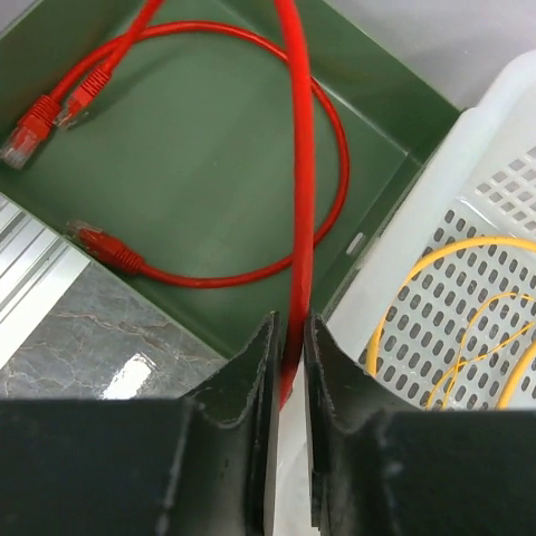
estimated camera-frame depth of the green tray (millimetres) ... 264
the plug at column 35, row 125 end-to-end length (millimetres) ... 43
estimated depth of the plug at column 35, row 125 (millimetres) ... 239
